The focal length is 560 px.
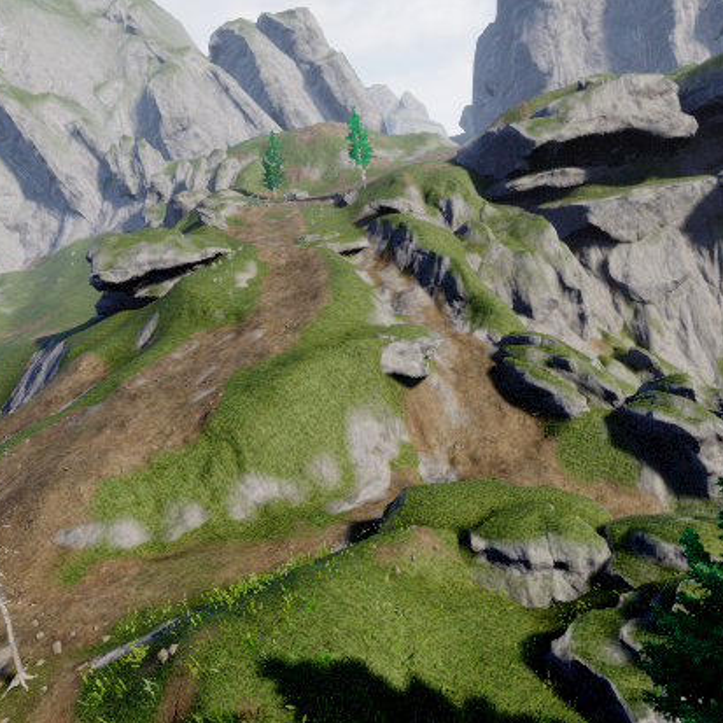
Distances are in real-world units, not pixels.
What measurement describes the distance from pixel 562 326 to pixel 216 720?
157 ft

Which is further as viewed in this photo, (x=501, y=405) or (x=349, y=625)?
(x=501, y=405)

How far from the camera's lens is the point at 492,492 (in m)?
25.6

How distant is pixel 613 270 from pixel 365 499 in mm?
46816

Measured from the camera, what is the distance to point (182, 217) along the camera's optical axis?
74.7 metres

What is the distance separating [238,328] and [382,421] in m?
14.7

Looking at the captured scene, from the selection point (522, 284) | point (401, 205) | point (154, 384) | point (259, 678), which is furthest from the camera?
point (401, 205)

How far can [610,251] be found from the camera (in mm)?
64647

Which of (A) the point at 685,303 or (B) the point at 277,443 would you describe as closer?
(B) the point at 277,443

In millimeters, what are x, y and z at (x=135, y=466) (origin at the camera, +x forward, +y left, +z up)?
(30723, 12015, -5435)

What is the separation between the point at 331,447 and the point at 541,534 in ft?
44.6

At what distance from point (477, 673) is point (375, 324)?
2740 cm

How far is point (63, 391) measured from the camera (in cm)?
4486

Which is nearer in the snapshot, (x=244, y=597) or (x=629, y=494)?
(x=244, y=597)

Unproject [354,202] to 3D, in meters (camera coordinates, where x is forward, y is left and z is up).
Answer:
(70.54, 0.89, 20.75)

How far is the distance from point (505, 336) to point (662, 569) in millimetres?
23175

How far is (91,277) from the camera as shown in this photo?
178 feet

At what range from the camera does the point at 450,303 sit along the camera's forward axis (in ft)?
156

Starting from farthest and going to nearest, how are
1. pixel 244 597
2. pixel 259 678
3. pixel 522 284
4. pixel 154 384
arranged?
1. pixel 522 284
2. pixel 154 384
3. pixel 244 597
4. pixel 259 678

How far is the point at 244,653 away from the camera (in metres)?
17.6

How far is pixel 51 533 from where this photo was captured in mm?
27574

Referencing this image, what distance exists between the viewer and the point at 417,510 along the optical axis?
25.4 meters

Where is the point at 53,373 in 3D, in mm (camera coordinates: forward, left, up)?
(53536, 29023, -914)
